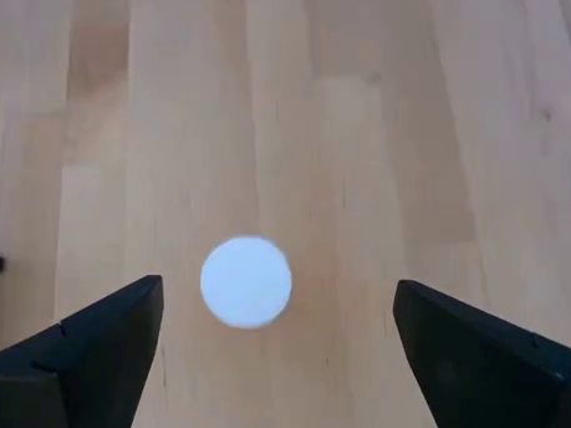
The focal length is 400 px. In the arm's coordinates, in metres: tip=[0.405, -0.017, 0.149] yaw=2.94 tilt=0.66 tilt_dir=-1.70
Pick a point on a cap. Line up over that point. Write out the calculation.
Cap: pixel (246, 280)
Where the gripper would land: (274, 331)
Error right in the image ≈ -0.014 m
Error up in the image ≈ 0.021 m
Image right, in the arm's axes = (cos(yaw), sin(yaw)) = (cos(2.94), sin(2.94)) = (-0.980, 0.200)
Image up, in the arm's axes = (-sin(yaw), cos(yaw)) = (-0.200, -0.980)
Move = error right * image right + error up * image up = -0.014 * (-0.980, 0.200) + 0.021 * (-0.200, -0.980) = (0.010, -0.023) m
Goal = tip + move = (0.405, -0.017) + (0.010, -0.023) = (0.415, -0.040) m
Distance to move = sqrt(0.010^2 + (-0.023)^2) = 0.025 m
Lined up to begin with (within 0.02 m)? 0.025 >= 0.02, so no
